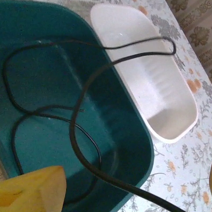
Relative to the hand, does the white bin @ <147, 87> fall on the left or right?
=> Hmm, right.
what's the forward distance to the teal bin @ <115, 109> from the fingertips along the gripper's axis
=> It's 18.6cm.
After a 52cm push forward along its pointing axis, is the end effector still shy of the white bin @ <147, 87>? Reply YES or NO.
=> NO
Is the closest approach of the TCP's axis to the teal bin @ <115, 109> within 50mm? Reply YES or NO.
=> NO
